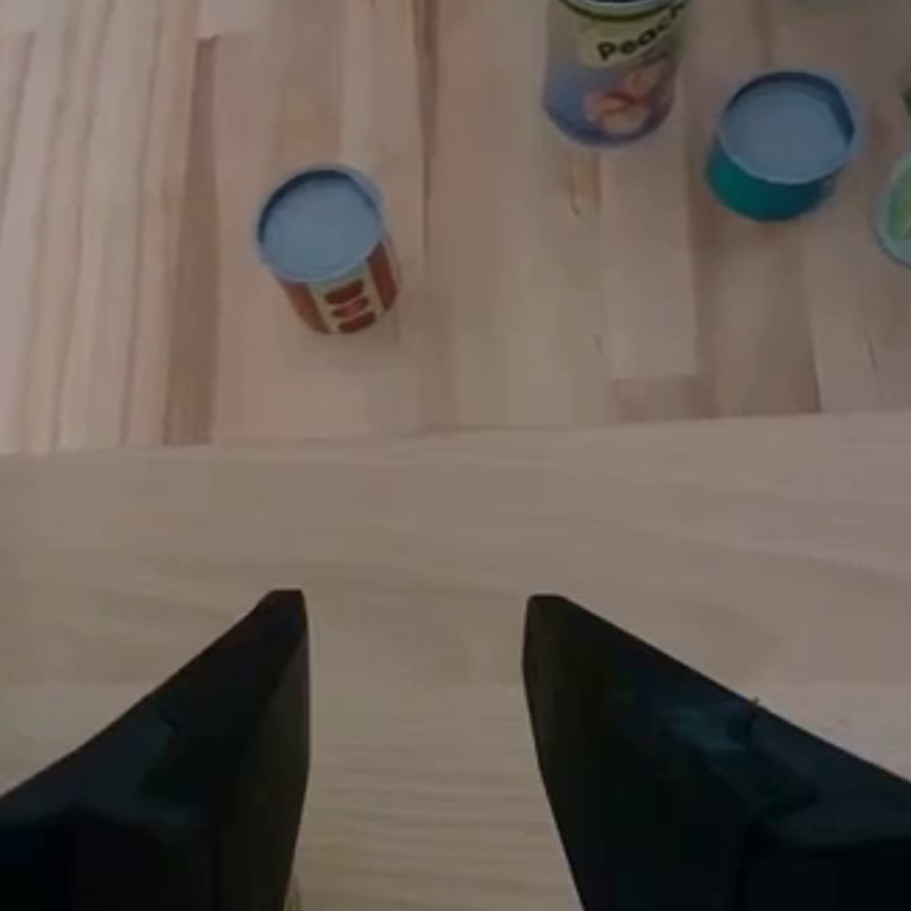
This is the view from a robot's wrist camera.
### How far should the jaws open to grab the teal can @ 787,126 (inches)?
2.6 inches or so.

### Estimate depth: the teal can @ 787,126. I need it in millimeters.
Around 426 millimeters.

